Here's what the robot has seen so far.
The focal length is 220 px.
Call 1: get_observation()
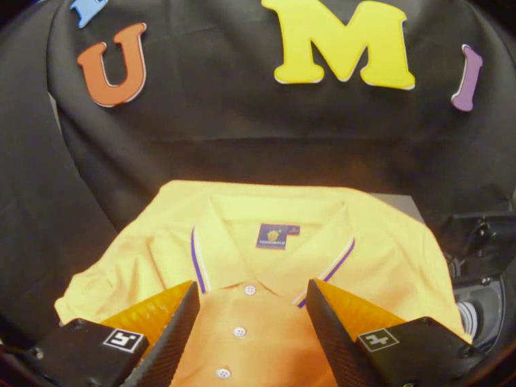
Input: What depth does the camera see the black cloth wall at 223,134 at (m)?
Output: 0.567 meters
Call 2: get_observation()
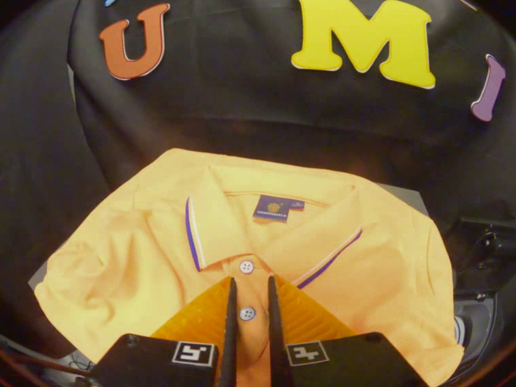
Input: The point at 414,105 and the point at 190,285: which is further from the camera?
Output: The point at 414,105
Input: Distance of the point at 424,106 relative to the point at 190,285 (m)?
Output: 0.651 meters
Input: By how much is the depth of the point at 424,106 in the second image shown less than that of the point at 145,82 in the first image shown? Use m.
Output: 0.063 meters
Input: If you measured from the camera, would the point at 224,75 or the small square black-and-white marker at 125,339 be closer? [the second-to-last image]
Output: The small square black-and-white marker at 125,339
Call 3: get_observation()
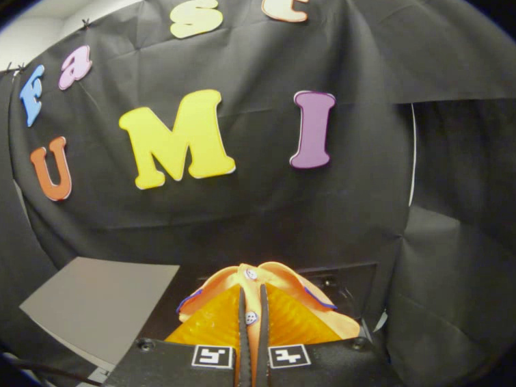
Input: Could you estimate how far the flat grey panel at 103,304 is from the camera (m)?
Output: 0.289 meters
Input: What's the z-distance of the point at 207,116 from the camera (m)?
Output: 0.612 meters
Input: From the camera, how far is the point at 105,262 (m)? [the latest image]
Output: 0.440 meters
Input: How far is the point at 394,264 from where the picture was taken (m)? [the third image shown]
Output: 0.711 meters
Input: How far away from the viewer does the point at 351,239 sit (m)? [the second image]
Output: 0.174 meters
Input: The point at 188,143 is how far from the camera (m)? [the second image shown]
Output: 0.633 meters
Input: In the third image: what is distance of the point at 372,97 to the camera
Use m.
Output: 0.607 meters
